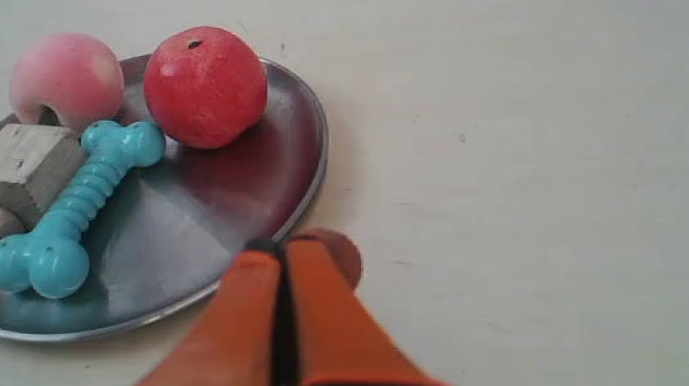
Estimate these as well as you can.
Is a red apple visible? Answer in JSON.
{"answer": true}
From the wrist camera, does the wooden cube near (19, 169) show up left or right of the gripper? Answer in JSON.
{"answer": "left"}
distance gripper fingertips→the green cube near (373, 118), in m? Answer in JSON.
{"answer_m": null}
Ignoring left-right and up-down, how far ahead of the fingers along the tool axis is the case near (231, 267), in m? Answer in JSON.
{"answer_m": null}
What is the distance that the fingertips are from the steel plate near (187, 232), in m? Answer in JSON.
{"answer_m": 0.261}
